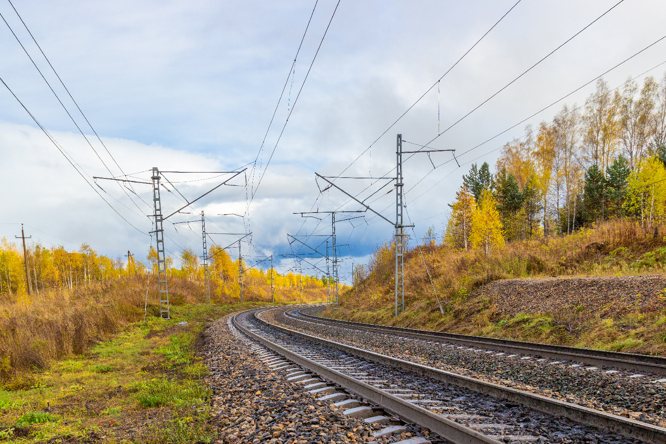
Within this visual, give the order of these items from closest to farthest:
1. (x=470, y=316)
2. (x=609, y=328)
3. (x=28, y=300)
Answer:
1. (x=609, y=328)
2. (x=470, y=316)
3. (x=28, y=300)

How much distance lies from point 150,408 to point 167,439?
7.90 feet

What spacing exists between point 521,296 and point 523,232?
32.6 m

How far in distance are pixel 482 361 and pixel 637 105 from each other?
41.2m

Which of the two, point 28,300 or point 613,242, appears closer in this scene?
point 613,242

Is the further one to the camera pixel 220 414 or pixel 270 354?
pixel 270 354

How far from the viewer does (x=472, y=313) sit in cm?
1644

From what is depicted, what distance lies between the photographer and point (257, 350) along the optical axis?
40.6ft

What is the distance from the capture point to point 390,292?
27.9m

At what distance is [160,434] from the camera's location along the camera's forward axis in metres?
5.27

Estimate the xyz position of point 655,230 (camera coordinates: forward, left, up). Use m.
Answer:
(16.47, -14.59, -0.36)

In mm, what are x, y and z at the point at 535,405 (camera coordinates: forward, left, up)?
(5312, -2955, -2685)

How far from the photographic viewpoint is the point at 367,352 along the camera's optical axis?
1002 cm

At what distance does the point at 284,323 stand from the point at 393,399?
19623mm

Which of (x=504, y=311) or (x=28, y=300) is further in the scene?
(x=28, y=300)

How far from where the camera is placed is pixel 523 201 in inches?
1661

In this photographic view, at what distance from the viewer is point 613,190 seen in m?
33.9

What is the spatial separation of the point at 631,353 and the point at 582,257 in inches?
440

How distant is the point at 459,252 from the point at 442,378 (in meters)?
25.0

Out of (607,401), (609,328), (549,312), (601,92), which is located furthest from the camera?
(601,92)

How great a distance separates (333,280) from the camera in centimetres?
4738

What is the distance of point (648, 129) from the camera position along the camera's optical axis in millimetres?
35750

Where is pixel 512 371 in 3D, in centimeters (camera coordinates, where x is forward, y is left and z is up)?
(792, -391, -324)
